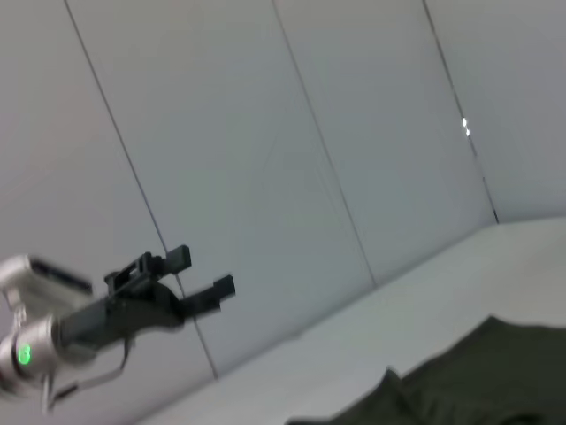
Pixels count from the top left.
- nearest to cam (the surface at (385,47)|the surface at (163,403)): The surface at (163,403).
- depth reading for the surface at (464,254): 1.111 m.
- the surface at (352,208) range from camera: 1.100 m.
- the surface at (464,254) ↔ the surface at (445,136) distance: 0.285 m.
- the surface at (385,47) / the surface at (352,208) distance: 0.367 m.
